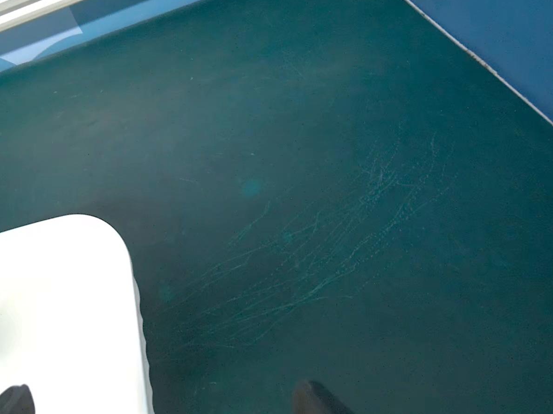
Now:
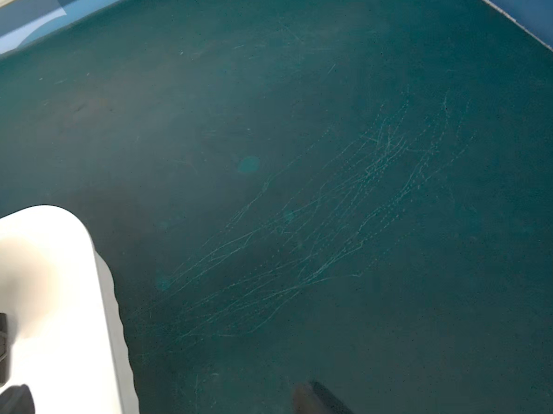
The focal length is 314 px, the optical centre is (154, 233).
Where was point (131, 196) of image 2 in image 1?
[139, 210]
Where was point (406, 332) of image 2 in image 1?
[392, 351]
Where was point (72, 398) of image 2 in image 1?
[76, 399]
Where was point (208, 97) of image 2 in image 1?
[215, 122]
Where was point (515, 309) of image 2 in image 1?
[491, 335]
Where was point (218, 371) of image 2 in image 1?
[217, 380]
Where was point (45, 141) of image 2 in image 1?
[57, 152]
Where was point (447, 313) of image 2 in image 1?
[430, 336]
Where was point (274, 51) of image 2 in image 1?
[278, 84]
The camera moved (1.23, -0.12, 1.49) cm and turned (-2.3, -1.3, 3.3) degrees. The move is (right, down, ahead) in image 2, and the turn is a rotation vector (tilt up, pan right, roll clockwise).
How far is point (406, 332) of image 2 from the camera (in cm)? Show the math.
Match in image 1: (392, 351)
Lens distortion: small, but non-square pixels can throw off triangulation
Estimated depth ~ 19.5 cm
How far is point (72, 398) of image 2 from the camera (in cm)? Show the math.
Match in image 1: (76, 399)
Lens distortion: small, but non-square pixels can throw off triangulation
Estimated depth ~ 23.0 cm
